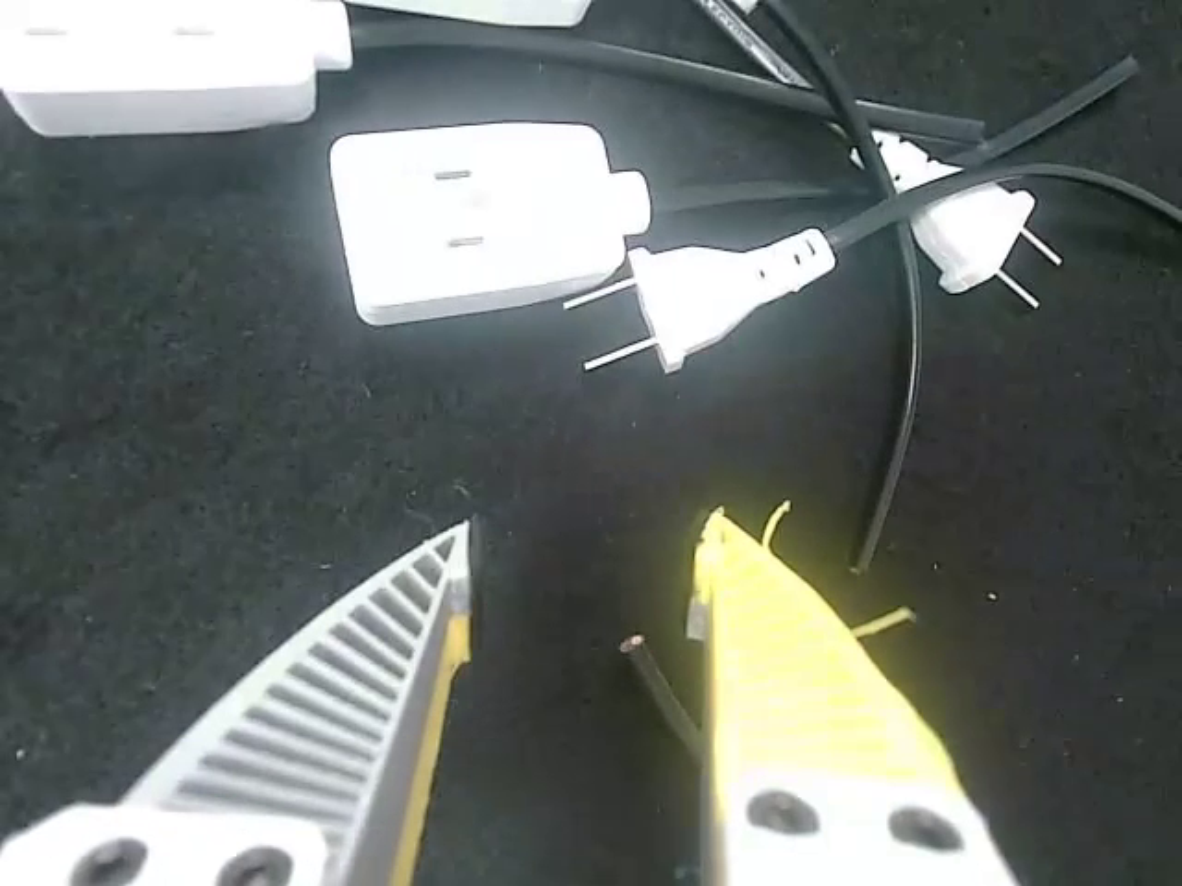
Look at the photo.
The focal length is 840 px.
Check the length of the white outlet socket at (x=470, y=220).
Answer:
2.2 in
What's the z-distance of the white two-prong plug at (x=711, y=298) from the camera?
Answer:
6.3 in
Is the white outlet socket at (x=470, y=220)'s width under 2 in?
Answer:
Yes
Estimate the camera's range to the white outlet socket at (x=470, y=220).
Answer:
5.8 in
